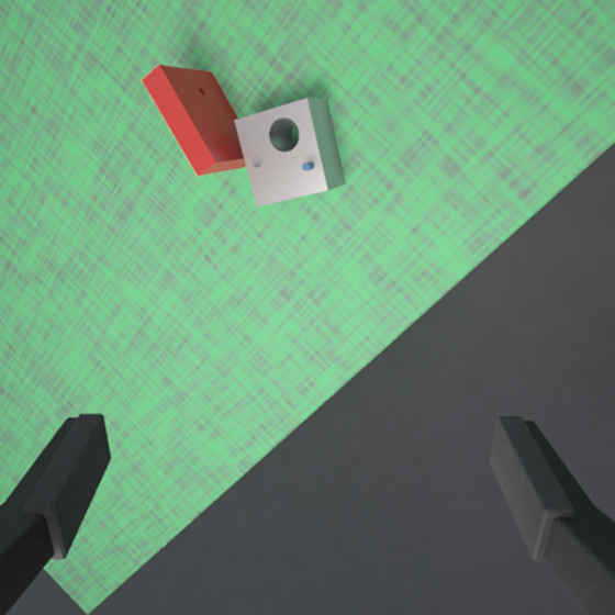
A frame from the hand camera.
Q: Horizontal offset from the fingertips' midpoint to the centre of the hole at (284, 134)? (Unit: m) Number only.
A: 0.153
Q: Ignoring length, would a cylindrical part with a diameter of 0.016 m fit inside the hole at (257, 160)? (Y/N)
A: N
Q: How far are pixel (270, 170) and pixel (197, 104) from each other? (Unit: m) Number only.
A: 0.079
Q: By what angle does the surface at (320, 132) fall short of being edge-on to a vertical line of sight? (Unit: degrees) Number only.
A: 1
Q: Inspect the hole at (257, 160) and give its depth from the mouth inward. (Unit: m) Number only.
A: 0.006
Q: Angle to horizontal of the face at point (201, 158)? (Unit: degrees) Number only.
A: 0
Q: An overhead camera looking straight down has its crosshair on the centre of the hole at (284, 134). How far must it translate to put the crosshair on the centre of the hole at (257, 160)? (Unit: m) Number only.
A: 0.032
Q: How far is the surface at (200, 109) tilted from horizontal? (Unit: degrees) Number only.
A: 90
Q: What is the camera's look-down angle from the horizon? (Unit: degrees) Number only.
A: 62
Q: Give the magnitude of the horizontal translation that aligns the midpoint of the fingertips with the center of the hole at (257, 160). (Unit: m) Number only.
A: 0.170
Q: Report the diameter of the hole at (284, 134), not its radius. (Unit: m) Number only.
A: 0.026
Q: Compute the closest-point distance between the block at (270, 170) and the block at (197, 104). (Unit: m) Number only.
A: 0.008
